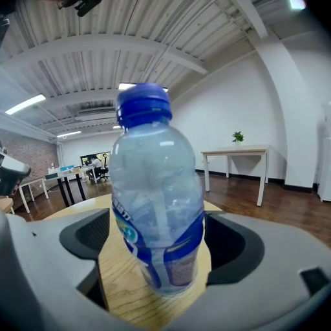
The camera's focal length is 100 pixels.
* **depth reading for pixel (213,176):** 8.0 ft.
* **direct distance pixel (213,176)–pixel (213,138):** 3.2 ft.
* **distance from pixel (221,196) to pixel (90,148):** 18.5 ft.
* **est. distance pixel (90,181) to pixel (102,167):** 3.2 ft.
* **distance from camera to pixel (192,130):** 9.2 ft.
* **pixel (90,148) depth (from camera):** 13.7 ft.
* **pixel (90,181) or pixel (221,196) farther away:** Pixel (90,181).
